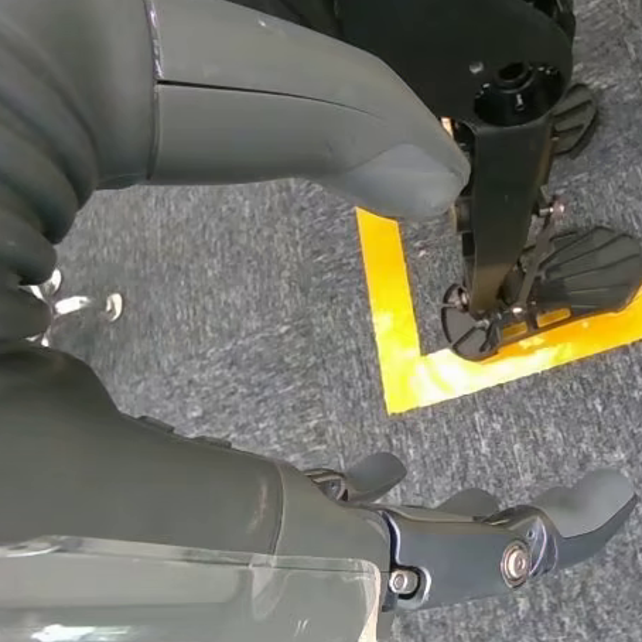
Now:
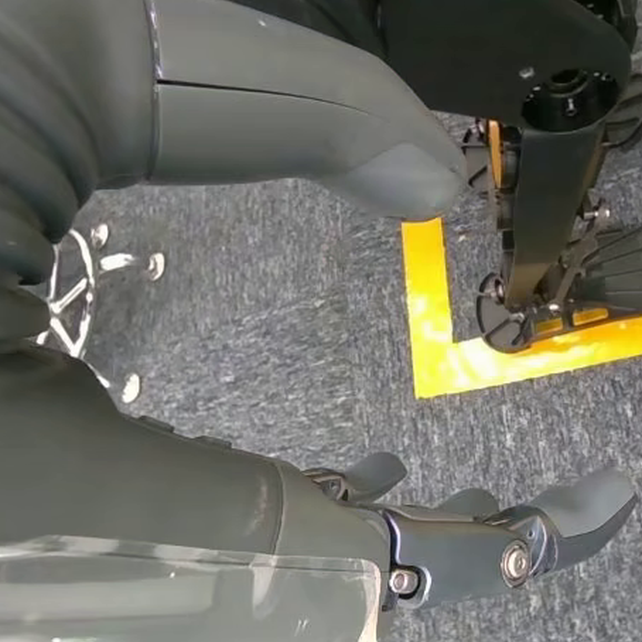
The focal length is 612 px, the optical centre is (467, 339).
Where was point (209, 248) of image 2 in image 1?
[168, 284]
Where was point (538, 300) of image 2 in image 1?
[501, 305]
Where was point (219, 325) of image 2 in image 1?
[183, 361]
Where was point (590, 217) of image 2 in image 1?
[545, 213]
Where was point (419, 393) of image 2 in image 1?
[391, 409]
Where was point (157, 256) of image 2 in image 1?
[114, 297]
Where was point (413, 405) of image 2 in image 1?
[386, 421]
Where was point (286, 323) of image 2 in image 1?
[251, 352]
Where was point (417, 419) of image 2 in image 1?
[391, 435]
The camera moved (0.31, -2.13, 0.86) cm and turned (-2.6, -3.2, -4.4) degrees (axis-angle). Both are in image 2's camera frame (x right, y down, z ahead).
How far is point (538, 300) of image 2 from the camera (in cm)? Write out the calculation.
In image 1: (501, 305)
Lens distortion: small
With the camera's turn undone = (501, 305) rotated by (2.6, 3.2, 4.4) degrees = (539, 281)
Shift in y = 281 - 300 = -19 px
Pixels from centre = 281 - 339 = -58 px
Depth = (focal length · move down - pixels from centre · move ahead) / shift = (612 · (-2.13) - (-58) · 0.86) / (-19) = (-1303.56 - (-49.88)) / (-19) = -1253.68 / (-19) = 66.0 cm
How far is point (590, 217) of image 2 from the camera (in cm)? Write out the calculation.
In image 1: (545, 213)
Lens distortion: small
With the camera's turn undone = (545, 213) rotated by (2.6, 3.2, 4.4) degrees = (592, 190)
Shift in y = 190 - 217 = -27 px
Pixels from centre = 190 - 339 = -149 px
Depth = (focal length · move down - pixels from centre · move ahead) / shift = (612 · (-2.13) - (-149) · 0.86) / (-27) = (-1303.56 - (-128.14)) / (-27) = -1175.42 / (-27) = 43.5 cm
